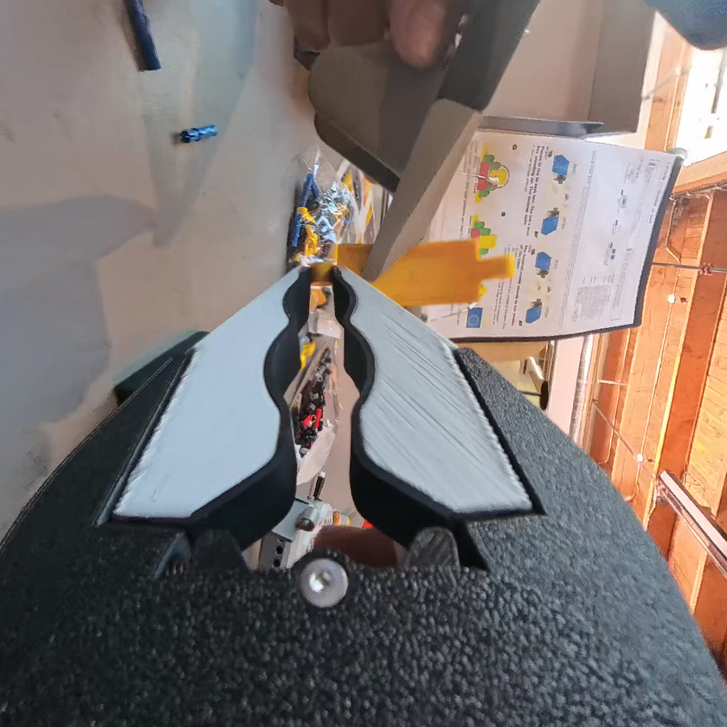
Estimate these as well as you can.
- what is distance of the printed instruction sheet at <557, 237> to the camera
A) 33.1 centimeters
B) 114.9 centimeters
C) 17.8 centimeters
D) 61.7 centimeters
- D) 61.7 centimeters
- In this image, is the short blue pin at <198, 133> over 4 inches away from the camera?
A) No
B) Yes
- B) Yes
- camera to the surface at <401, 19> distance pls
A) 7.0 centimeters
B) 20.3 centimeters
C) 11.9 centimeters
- C) 11.9 centimeters
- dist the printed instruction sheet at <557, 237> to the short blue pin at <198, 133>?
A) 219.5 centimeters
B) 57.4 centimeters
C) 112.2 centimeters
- B) 57.4 centimeters
